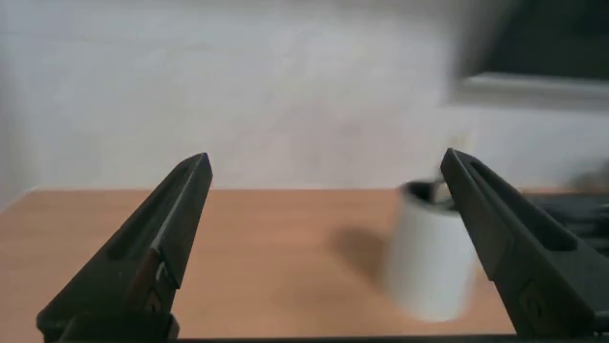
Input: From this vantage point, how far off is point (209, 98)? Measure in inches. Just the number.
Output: 34.4
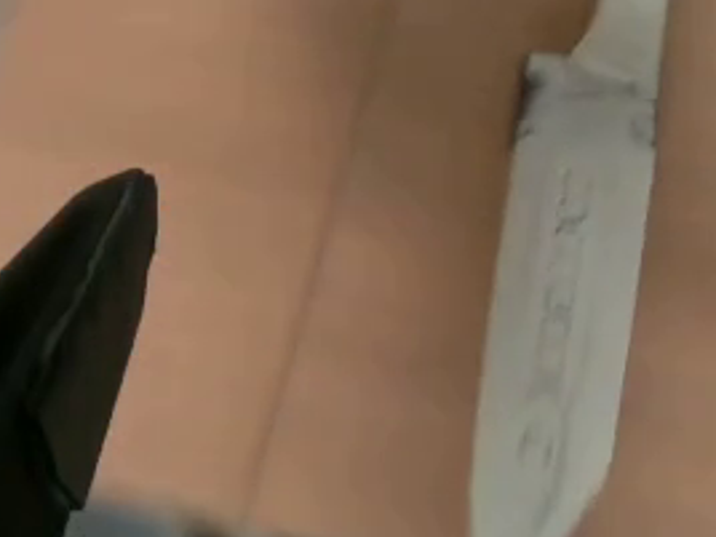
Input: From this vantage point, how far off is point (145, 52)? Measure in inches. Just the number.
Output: 11.8
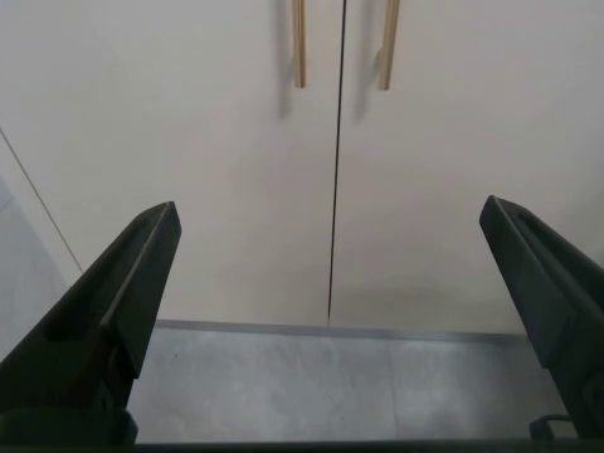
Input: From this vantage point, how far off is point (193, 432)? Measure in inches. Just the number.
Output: 29.1
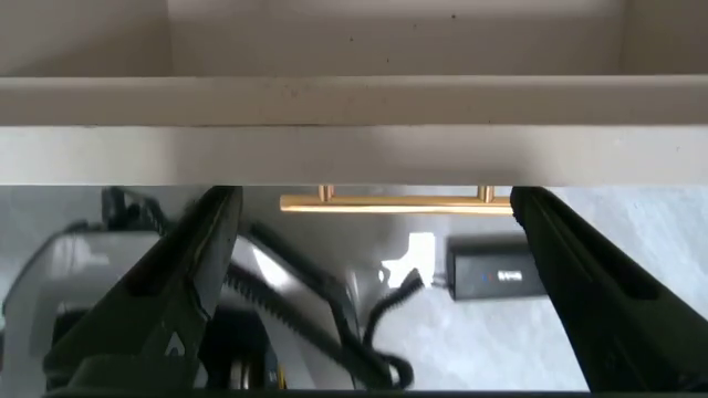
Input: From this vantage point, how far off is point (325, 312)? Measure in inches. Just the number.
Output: 16.8
